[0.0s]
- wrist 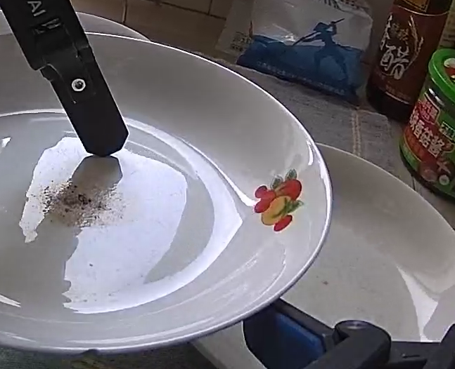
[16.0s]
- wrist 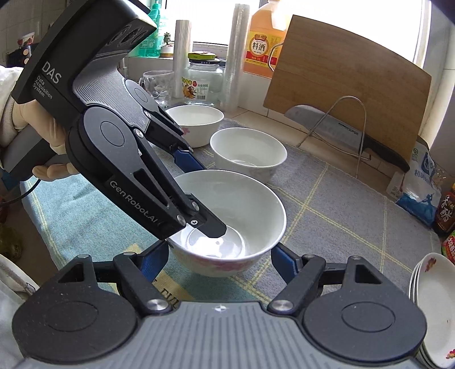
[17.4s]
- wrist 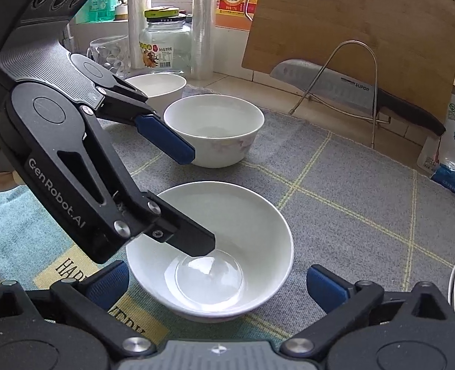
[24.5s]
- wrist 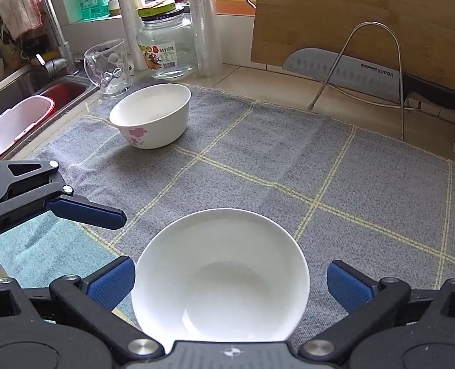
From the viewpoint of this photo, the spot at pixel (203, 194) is 32.6 centimetres away.
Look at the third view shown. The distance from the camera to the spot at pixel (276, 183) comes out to 30.3 centimetres.
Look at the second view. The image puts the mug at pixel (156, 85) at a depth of 45.5 centimetres.
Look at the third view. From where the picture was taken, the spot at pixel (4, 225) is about 21.8 centimetres away.
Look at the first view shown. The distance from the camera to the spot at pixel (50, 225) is 15.6 centimetres.
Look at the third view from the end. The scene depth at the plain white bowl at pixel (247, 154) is 34.1 centimetres.
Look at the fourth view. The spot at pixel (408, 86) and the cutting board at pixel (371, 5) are 12.4 centimetres apart.
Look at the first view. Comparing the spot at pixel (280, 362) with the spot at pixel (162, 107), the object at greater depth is the spot at pixel (162, 107).
